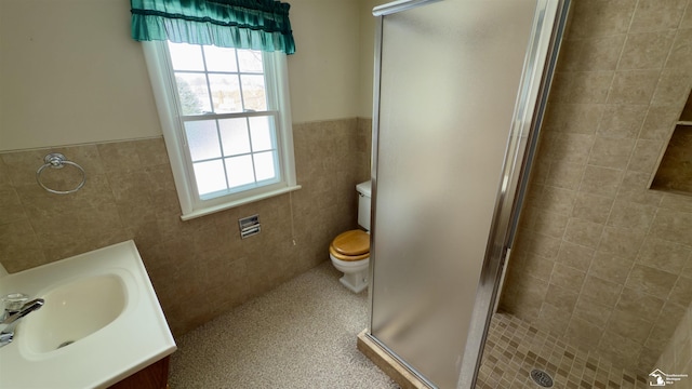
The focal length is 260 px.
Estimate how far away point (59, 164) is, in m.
1.174
